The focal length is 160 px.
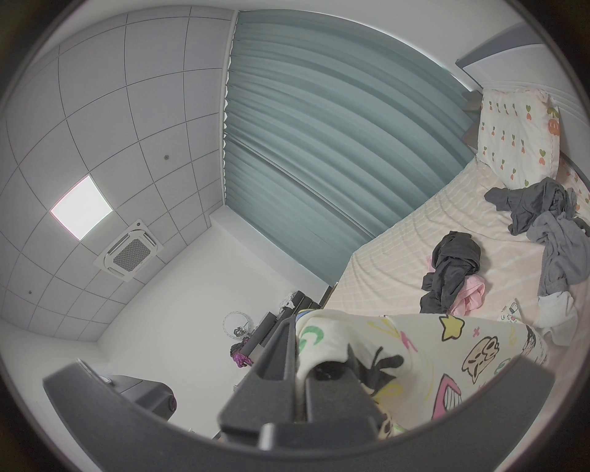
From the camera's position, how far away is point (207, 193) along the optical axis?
2.697m

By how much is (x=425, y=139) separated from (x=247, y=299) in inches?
133.97

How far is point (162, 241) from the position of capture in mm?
2314

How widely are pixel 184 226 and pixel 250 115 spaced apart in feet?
7.426

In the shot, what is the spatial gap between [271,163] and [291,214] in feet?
2.615

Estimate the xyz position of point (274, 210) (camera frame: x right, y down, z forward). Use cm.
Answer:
(-32.2, -42.0, 254.3)

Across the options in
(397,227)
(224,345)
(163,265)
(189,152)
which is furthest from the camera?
(163,265)

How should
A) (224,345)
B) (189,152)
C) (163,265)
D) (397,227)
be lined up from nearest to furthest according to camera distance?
(397,227) → (189,152) → (224,345) → (163,265)

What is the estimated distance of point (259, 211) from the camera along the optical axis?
110.37 inches

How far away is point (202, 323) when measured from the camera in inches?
96.93

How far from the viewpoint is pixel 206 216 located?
10.137ft

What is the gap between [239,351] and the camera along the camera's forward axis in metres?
2.123

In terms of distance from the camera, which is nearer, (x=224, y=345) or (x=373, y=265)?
(x=373, y=265)

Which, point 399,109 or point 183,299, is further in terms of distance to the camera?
point 183,299

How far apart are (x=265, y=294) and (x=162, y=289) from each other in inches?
82.55

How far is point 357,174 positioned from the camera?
144.7cm

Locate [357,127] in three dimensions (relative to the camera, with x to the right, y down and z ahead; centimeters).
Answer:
(54.2, -94.2, 115.1)

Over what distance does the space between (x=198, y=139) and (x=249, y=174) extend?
898 millimetres

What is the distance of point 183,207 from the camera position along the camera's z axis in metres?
2.355

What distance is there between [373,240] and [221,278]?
9.116 ft

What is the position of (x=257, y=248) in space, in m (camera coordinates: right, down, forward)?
(-0.744, 0.241, 3.107)

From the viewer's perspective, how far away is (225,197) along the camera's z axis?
3.191 meters

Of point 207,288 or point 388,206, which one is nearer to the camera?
point 388,206
